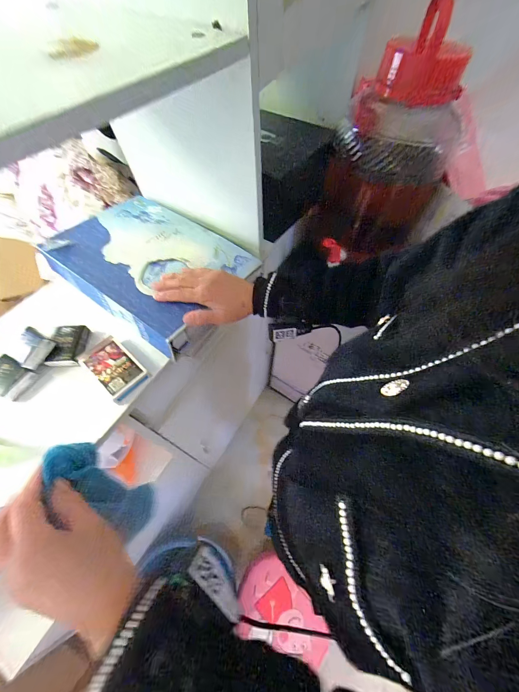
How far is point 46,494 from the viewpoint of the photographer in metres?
0.221

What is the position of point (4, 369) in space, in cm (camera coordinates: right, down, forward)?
(-37.4, 3.4, 37.9)

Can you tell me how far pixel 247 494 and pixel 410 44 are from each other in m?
1.405

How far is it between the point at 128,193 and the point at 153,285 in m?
0.508

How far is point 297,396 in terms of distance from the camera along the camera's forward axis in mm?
1197

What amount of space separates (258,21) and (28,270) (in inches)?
32.68

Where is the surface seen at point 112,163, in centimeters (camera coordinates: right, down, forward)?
(-43.5, -53.9, 76.4)

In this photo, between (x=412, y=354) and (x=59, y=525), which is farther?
(x=412, y=354)

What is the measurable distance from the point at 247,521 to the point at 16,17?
4.868 feet

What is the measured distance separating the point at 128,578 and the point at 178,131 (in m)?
0.594

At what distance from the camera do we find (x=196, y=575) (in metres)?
0.229

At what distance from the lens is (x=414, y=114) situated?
0.436m

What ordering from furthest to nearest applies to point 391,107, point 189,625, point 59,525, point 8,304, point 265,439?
point 265,439, point 8,304, point 391,107, point 189,625, point 59,525

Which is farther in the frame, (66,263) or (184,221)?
(184,221)

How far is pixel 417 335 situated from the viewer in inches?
11.56

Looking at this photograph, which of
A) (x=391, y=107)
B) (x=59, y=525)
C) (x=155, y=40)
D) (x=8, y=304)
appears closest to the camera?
(x=59, y=525)

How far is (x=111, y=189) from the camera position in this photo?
0.738 meters

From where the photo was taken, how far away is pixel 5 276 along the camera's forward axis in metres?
0.736

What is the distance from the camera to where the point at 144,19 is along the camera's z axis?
313mm

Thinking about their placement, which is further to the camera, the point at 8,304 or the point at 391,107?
the point at 8,304

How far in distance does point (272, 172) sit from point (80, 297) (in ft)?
1.402

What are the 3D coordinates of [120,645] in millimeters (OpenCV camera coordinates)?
(-93, 200, 173)

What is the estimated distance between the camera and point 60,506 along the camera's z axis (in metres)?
0.222
